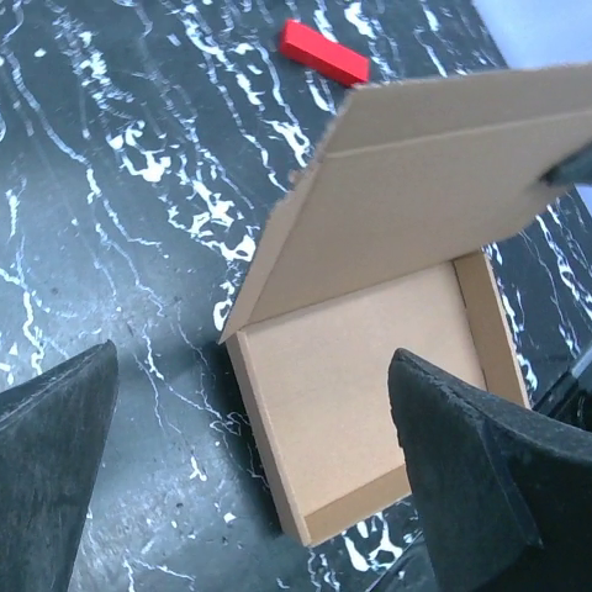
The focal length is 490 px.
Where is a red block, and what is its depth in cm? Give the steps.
Position in the image: (305, 46)
Endpoints: (317, 70), (332, 40)
Apparent size = sqrt((332 - 317)^2 + (70 - 40)^2) = 34 px
Actual size: about 3.0 cm
Distance = focal length * actual size / apparent size = 490 * 3.0 / 34 = 43.2 cm
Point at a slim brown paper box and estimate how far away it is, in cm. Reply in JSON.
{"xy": [370, 265], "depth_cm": 28.9}
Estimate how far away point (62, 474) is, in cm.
10.9
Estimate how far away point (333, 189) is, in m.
0.181
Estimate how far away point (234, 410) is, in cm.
30.7
